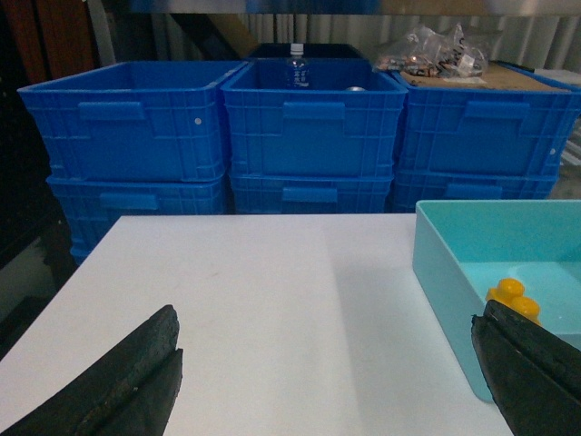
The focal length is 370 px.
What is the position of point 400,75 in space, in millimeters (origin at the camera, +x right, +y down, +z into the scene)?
(207, -313, 750)

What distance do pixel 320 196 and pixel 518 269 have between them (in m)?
0.336

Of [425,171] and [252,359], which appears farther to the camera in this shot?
[425,171]

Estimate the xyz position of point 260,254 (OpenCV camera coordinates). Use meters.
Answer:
(-0.059, 0.040, 0.553)

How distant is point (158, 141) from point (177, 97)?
82mm

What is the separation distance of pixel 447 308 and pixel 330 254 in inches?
7.73

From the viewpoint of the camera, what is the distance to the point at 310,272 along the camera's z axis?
20.34 inches

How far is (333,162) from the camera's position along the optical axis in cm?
66.3

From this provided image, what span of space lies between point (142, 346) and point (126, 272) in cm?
48.2

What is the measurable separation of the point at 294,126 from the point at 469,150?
1.078 ft

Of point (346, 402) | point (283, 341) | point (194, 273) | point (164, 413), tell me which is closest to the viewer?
point (164, 413)

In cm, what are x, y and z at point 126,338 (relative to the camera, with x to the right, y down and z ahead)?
(-4.1, 2.6, 8.7)

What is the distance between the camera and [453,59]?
804 millimetres

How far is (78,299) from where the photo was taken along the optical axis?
46.6 centimetres

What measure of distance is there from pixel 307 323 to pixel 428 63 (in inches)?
25.86

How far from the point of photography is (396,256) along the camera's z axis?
0.547 metres

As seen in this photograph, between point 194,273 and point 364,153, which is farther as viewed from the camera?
point 364,153

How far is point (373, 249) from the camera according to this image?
0.565m

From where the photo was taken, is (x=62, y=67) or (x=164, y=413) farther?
(x=62, y=67)

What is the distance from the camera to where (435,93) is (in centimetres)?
63.4

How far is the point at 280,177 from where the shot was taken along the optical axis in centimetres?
67.7

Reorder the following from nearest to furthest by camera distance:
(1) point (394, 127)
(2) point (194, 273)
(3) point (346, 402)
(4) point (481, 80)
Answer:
(3) point (346, 402) < (2) point (194, 273) < (1) point (394, 127) < (4) point (481, 80)

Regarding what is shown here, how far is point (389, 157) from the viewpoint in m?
0.663
